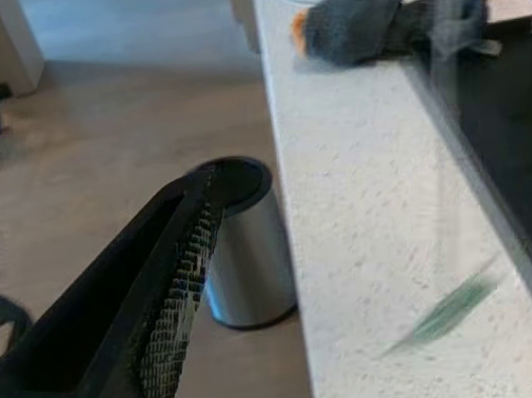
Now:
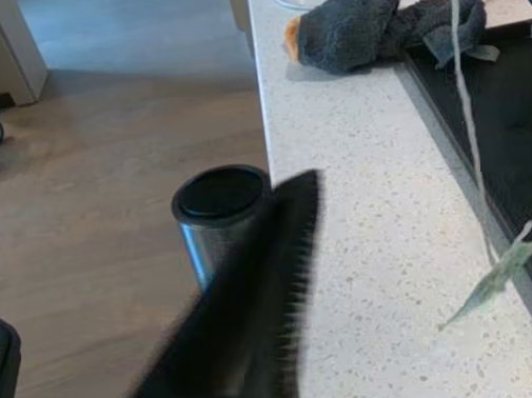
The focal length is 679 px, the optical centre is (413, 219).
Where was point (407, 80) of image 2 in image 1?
[412, 73]
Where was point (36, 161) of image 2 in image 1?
[34, 151]
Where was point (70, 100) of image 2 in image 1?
[67, 91]
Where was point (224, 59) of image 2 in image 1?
[222, 51]
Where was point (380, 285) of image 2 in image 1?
[388, 270]
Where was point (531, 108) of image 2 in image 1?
out of view
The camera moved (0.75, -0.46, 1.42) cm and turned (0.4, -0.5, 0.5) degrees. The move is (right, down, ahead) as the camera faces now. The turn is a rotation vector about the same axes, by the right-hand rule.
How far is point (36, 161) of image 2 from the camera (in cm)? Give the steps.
Same point in image 1: (34, 151)
Lens distortion: small
With the camera's turn undone = (34, 151) rotated by (-0.4, 0.5, -0.5) degrees = (41, 159)
Shift in x = 41 - 36 = 5 px, too small to triangulate
Depth ≈ 217.7 cm
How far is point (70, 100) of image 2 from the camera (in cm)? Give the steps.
Same point in image 1: (67, 91)
Lens distortion: small
With the camera's turn undone = (67, 91) rotated by (-0.4, 0.5, -0.5) degrees = (74, 99)
Shift in x = 74 - 70 = 4 px, too small to triangulate
Depth ≈ 247.4 cm
